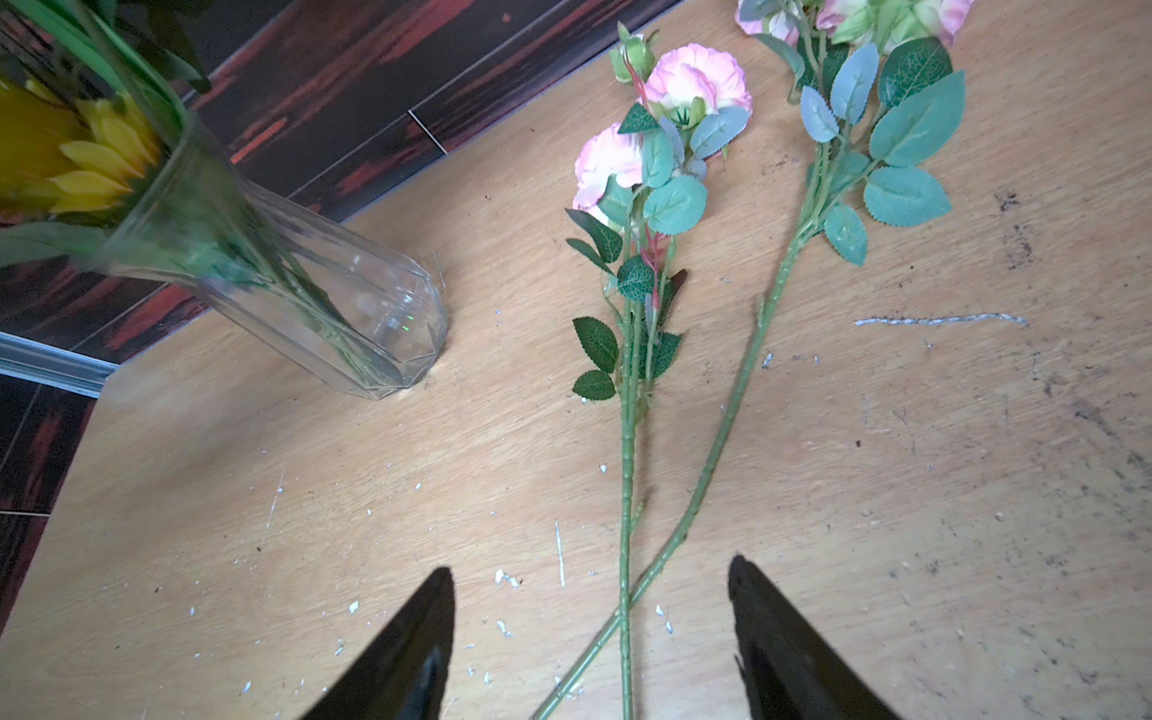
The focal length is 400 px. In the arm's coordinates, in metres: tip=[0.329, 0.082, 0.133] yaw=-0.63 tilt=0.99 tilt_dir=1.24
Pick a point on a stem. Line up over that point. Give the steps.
Stem: at (806, 231)
Spot straight below the gripper: (690, 580)
Offset right in the picture ≈ 0.084 m
Offset up in the picture ≈ 0.160 m
Picture right, in the arm's axes = (cos(yaw), sin(yaw)) = (cos(-0.63), sin(-0.63)) = (0.808, -0.589)
Picture up, in the arm's axes = (-sin(yaw), cos(yaw)) = (0.589, 0.808)
Move = offset right · picture right + offset up · picture up = 0.084 · (0.808, -0.589) + 0.160 · (0.589, 0.808) = (0.162, 0.080) m
Goal = tip + move = (0.329, 0.082) + (0.162, 0.080) = (0.491, 0.162) m
Length of the move = √(0.162² + 0.080²) = 0.181 m
Already lined up (within 0.02 m)? 0.181 ≥ 0.02, so no
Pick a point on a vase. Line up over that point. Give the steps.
Vase: at (333, 298)
Spot straight below the gripper: (690, 580)
Offset right in the picture ≈ -0.206 m
Offset up in the picture ≈ 0.155 m
Picture right, in the arm's axes = (cos(yaw), sin(yaw)) = (cos(-0.63), sin(-0.63)) = (0.808, -0.589)
Picture up, in the arm's axes = (-sin(yaw), cos(yaw)) = (0.589, 0.808)
Move = offset right · picture right + offset up · picture up = -0.206 · (0.808, -0.589) + 0.155 · (0.589, 0.808) = (-0.075, 0.247) m
Goal = tip + move = (0.329, 0.082) + (-0.075, 0.247) = (0.254, 0.329) m
Length of the move = √((-0.075)² + 0.247²) = 0.258 m
Already lined up (within 0.02 m)? 0.258 ≥ 0.02, so no
